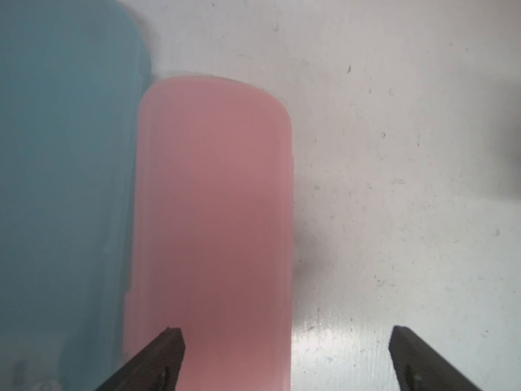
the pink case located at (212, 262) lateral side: left
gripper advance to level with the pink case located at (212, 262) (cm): 3.3
